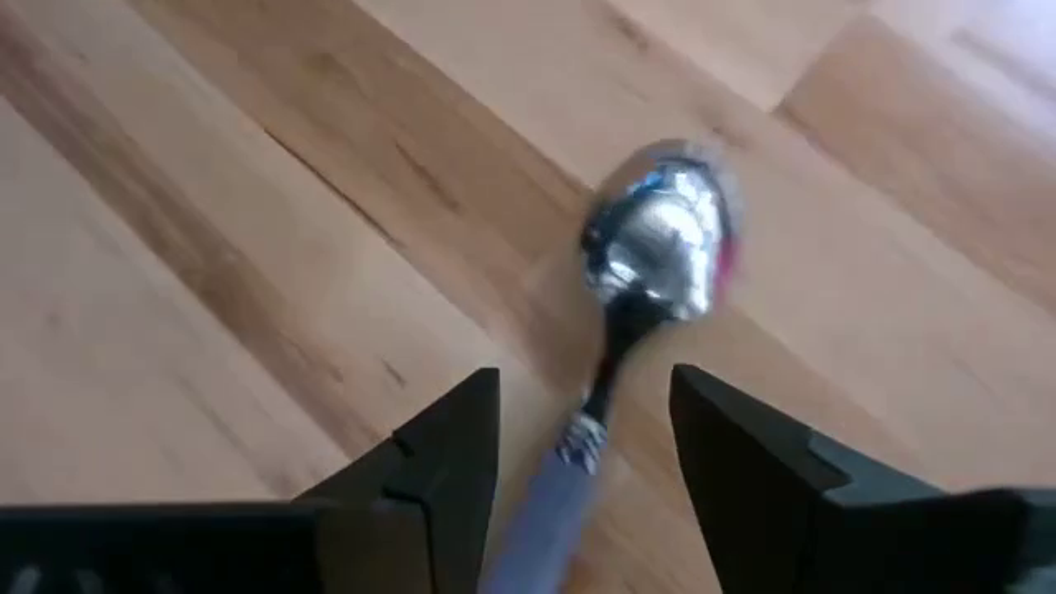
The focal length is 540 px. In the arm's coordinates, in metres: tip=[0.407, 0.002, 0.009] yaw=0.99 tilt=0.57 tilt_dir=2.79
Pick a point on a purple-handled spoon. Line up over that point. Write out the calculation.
Purple-handled spoon: pixel (637, 314)
Spot straight below the gripper: (593, 391)
Gap right in the picture: about 0.011 m
Gap up in the picture: about 0.018 m
Picture right, in the arm's axes = (cos(yaw), sin(yaw)) = (cos(0.99), sin(0.99)) = (0.549, 0.836)
Picture up, in the arm's axes = (-sin(yaw), cos(yaw)) = (-0.836, 0.549)
Move = gap right * picture right + gap up * picture up = 0.011 * (0.549, 0.836) + 0.018 * (-0.836, 0.549) = (-0.009, 0.019) m
Target = tip + move = (0.407, 0.002) + (-0.009, 0.019) = (0.398, 0.021) m
Distance to move = sqrt((-0.009)^2 + 0.019^2) = 0.021 m
Lined up before moving (within 0.02 m)? 0.021 >= 0.02, so no
